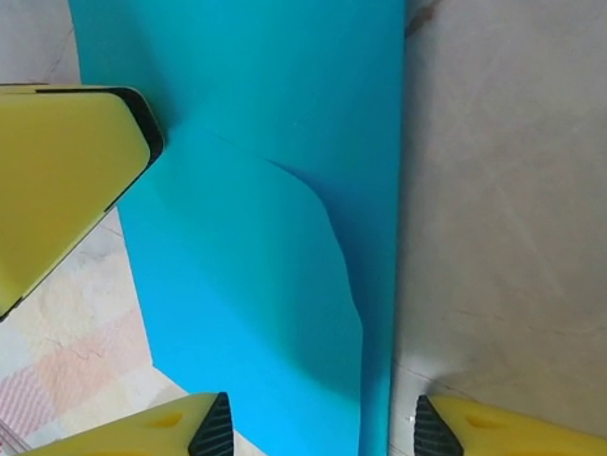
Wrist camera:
What's the distance to the point at (319, 373) from the camera position, in cm? 10.8 cm
How far back from the lens is the point at (340, 180), in cm? 8.2 cm
Quick one: the point at (260, 277) or the point at (158, 258), which is farther out from the camera? the point at (158, 258)
distance camera the point at (55, 136)
Use cm. 8.8 cm
Which of these is closer to the viewer: the point at (28, 37) or the point at (383, 103)? the point at (383, 103)
How distant is the point at (319, 373) from the point at (28, 37), in cm? 12.1 cm
